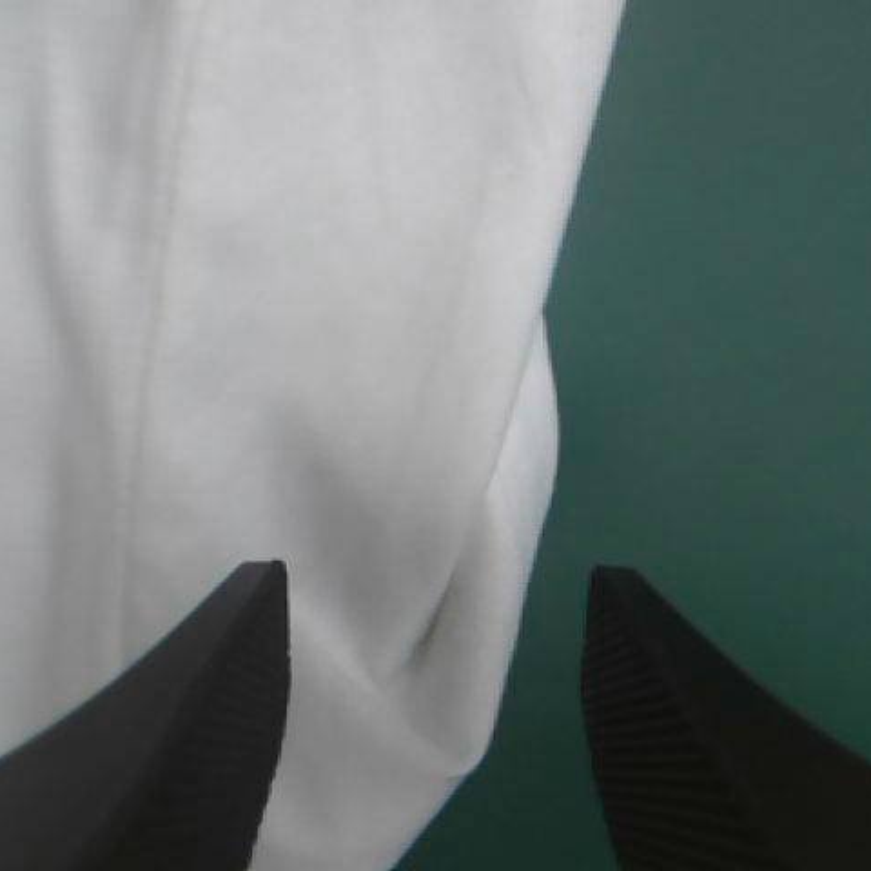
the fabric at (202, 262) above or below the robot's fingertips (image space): above
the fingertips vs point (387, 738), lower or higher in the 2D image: higher
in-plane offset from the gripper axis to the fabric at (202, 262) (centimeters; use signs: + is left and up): [+4.1, +3.9]
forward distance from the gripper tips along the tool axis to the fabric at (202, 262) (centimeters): 5.2
